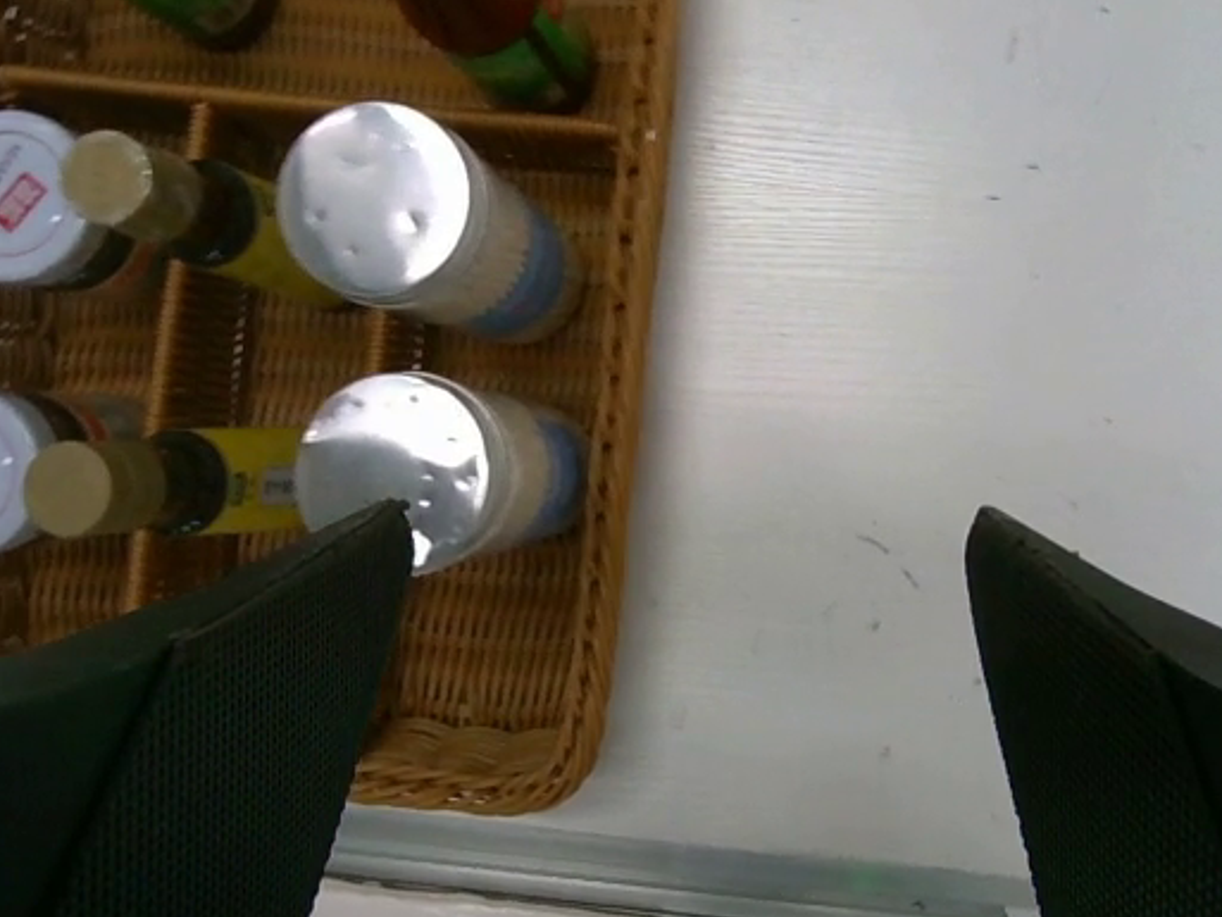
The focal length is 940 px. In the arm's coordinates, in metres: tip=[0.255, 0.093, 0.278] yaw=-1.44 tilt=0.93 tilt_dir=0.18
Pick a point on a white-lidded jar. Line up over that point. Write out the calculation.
White-lidded jar: at (489, 468)
Where the gripper would land: (751, 485)
Gap right in the picture: about -0.068 m
Gap up in the picture: about 0.008 m
Picture right, in the arm's axes = (cos(yaw), sin(yaw)) = (cos(-1.44), sin(-1.44)) = (0.130, -0.991)
Picture up, in the arm's axes = (-sin(yaw), cos(yaw)) = (0.991, 0.130)
Move = gap right * picture right + gap up * picture up = -0.068 * (0.130, -0.991) + 0.008 * (0.991, 0.130) = (-0.001, 0.068) m
New position = tip + move = (0.255, 0.093) + (-0.001, 0.068) = (0.254, 0.161) m
Distance to move = sqrt((-0.001)^2 + 0.068^2) = 0.068 m
Lined up before the move (within 0.02 m)? 0.068 >= 0.02, so no
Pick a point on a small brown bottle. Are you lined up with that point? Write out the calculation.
Small brown bottle: at (196, 208)
Where the gripper would land: (751, 485)
Gap right in the picture: about -0.170 m
Gap up in the picture: about 0.089 m
Picture right, in the arm's axes = (cos(yaw), sin(yaw)) = (cos(-1.44), sin(-1.44)) = (0.130, -0.991)
Picture up, in the arm's axes = (-sin(yaw), cos(yaw)) = (0.991, 0.130)
Move = gap right * picture right + gap up * picture up = -0.170 * (0.130, -0.991) + 0.089 * (0.991, 0.130) = (0.066, 0.180) m
New position = tip + move = (0.255, 0.093) + (0.066, 0.180) = (0.321, 0.273) m
Distance to move = sqrt(0.066^2 + 0.180^2) = 0.192 m
Lined up (within 0.02 m)? 0.192 >= 0.02, so no
